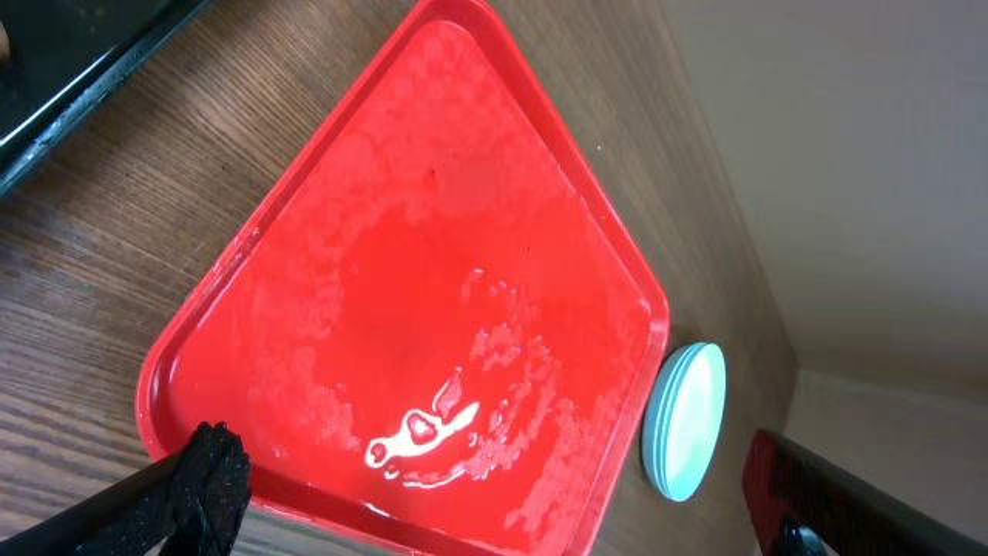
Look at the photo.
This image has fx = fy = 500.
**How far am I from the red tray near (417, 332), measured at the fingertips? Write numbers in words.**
twenty-one centimetres

